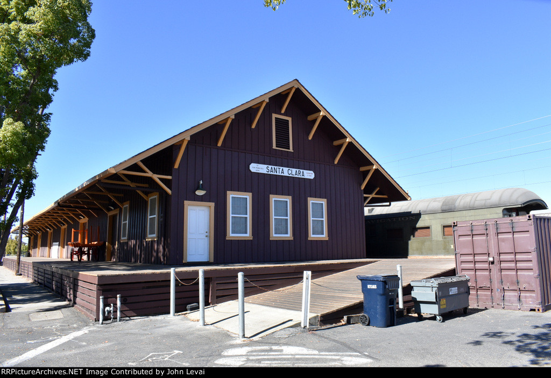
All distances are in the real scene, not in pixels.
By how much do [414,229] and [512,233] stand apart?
765 cm

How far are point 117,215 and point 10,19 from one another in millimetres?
8413

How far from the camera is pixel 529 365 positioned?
5469 millimetres

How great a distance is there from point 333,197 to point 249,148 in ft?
13.8

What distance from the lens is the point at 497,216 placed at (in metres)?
15.0

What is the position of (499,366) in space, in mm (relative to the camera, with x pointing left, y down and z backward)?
(-3001, 2385, -5445)

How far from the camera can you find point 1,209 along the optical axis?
15242 mm

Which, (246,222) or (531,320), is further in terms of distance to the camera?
(246,222)

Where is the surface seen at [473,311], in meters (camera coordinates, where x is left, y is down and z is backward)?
(-5.06, 3.14, -10.41)

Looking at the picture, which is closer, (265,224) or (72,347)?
(72,347)

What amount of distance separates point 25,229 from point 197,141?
1314 inches

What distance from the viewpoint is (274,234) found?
47.9 ft

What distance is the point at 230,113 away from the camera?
13484 mm

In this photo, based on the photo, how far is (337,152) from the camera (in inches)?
670

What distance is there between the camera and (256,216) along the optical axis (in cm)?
1427

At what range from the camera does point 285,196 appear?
595 inches

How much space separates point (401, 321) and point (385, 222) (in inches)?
415

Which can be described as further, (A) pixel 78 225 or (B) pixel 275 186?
(A) pixel 78 225

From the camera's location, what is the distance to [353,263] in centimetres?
1445

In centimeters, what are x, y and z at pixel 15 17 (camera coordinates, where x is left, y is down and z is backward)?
(874, -578, -1369)

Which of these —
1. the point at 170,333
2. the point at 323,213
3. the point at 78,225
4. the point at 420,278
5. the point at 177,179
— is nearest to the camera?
the point at 170,333

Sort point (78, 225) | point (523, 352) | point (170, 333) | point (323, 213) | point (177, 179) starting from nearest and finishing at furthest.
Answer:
point (523, 352) < point (170, 333) < point (177, 179) < point (323, 213) < point (78, 225)

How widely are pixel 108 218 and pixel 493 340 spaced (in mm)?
16710
